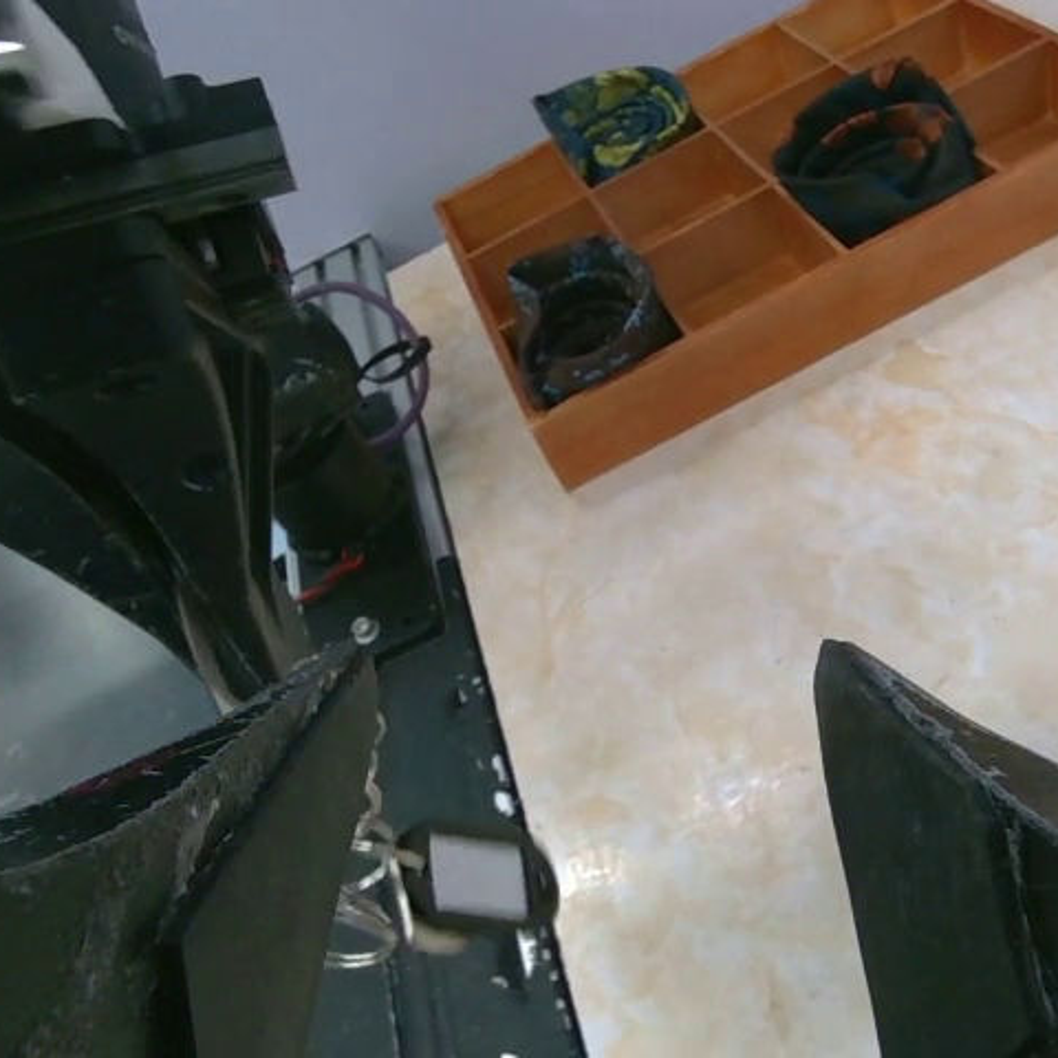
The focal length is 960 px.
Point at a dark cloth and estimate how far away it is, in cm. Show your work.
Position in the image: (871, 159)
Edge pixels: (792, 194), (956, 108)
Apparent size = sqrt((956 - 792)**2 + (194 - 108)**2) = 185 px
Actual size ~ 9.0 cm
Depth = focal length * actual size / apparent size = 960 * 9.0 / 185 = 46.7 cm
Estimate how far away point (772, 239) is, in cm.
52.6
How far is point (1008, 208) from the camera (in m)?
0.459
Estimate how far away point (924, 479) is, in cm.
41.7
